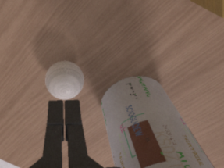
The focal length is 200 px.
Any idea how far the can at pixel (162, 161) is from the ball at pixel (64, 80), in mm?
92 millimeters

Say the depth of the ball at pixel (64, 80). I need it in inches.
6.5 inches

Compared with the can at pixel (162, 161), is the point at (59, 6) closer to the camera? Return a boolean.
False

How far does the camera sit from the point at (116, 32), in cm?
18.6 centimeters

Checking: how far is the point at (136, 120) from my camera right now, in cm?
16.7 centimeters

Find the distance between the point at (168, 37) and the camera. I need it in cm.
20.0 centimeters

